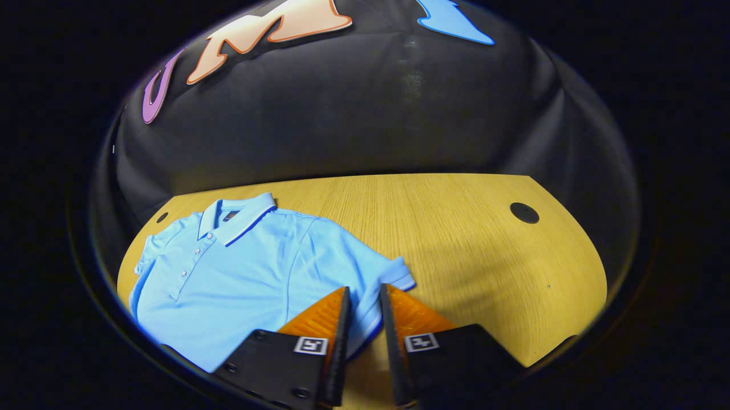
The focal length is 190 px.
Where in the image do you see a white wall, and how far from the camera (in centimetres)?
I can't answer that: there isn't a white wall in the photo.

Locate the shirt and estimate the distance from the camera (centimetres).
(227,273), 17 centimeters

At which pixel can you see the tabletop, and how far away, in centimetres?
(467,245), 18 centimeters

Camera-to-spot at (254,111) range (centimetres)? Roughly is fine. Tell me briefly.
I'd say 24 centimeters.

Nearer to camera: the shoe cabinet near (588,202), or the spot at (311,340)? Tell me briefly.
This photo doesn't show any shoe cabinet.

